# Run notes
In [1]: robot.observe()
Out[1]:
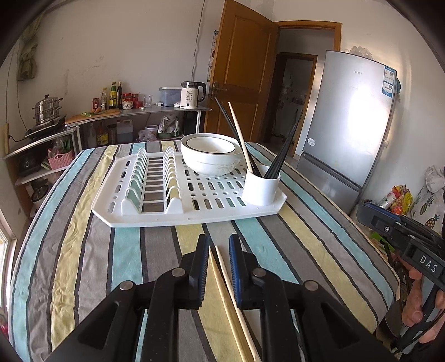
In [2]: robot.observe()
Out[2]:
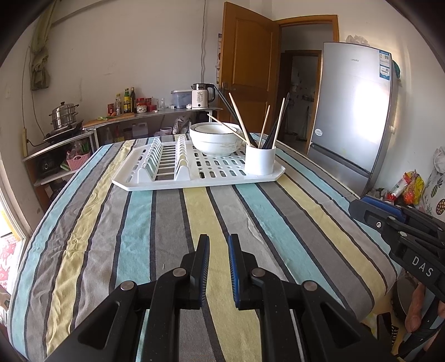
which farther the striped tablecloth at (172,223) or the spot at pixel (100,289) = striped tablecloth at (172,223)
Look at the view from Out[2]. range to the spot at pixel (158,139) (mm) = 494
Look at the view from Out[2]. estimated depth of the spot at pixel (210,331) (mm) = 123
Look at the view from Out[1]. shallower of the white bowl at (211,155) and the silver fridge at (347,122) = white bowl
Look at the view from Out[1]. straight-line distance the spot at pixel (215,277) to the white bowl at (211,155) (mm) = 230
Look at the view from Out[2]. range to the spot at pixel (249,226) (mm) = 252
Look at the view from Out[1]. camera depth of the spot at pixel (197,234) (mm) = 266
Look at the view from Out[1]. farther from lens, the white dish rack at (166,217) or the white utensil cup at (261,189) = white utensil cup
